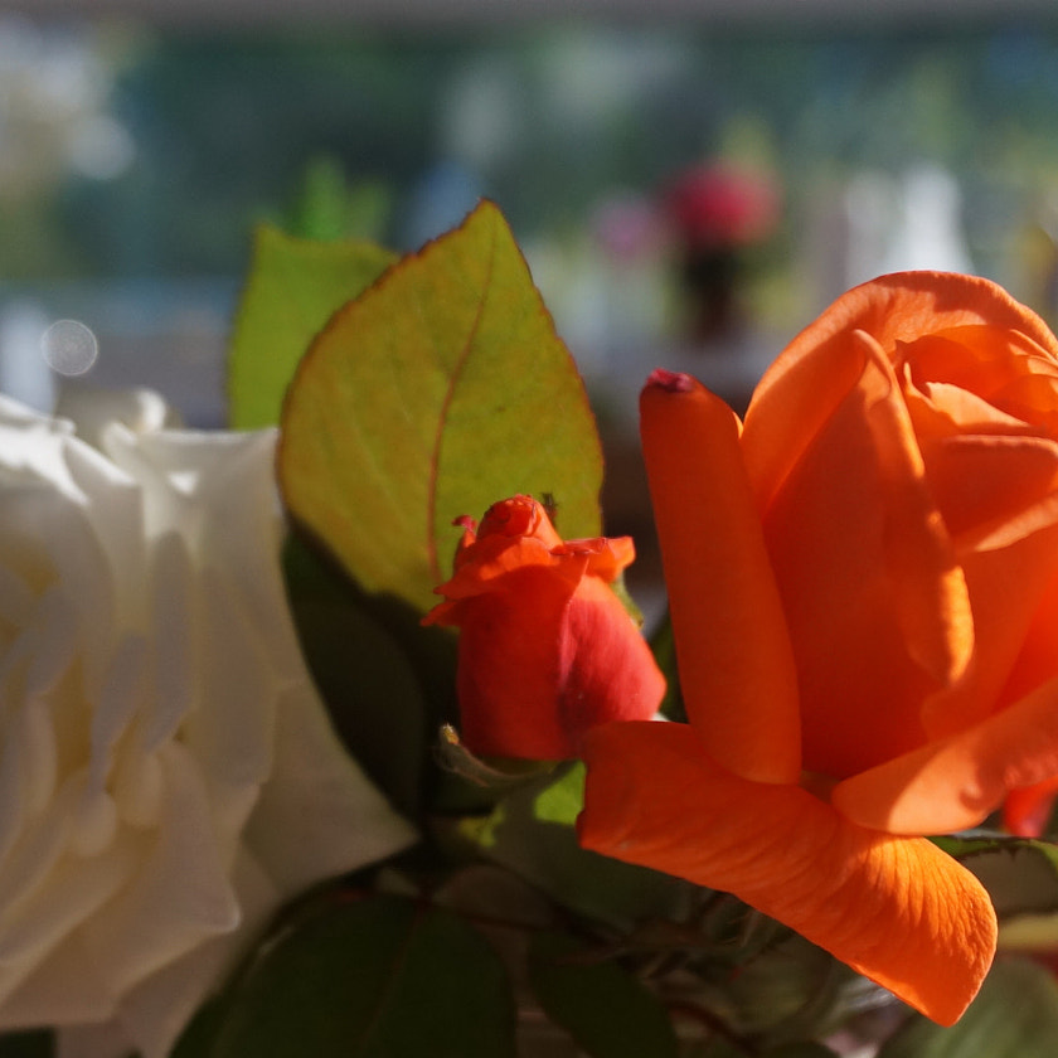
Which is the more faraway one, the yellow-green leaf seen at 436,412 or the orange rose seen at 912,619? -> The yellow-green leaf.
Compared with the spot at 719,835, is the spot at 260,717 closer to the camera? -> Nope.
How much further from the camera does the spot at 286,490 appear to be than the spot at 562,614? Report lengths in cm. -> 5.6 centimetres.
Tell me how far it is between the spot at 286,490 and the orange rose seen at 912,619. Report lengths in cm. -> 11.9 centimetres.
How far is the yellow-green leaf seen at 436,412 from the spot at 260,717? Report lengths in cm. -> 5.2 centimetres.
